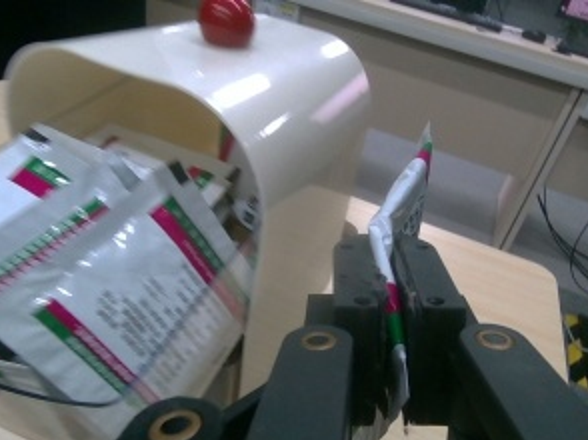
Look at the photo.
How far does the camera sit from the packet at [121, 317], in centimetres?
about 14.6 cm

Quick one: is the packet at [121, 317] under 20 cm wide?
yep

